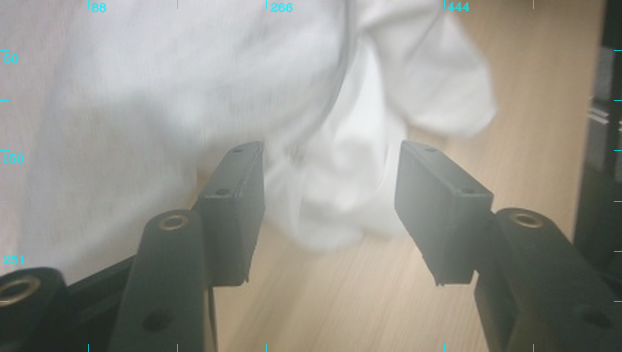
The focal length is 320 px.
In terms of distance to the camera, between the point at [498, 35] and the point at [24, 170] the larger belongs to the point at [498, 35].
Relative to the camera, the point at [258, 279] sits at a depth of 16.7 cm.
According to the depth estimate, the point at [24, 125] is 19.6 cm from the camera.
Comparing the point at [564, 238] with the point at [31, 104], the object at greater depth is the point at [31, 104].
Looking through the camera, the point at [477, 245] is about 7.8 cm away.
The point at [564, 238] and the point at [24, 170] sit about 24.9 cm from each other.
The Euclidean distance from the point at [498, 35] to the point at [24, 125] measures 35.6 cm.
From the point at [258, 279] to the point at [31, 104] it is 18.5 cm.
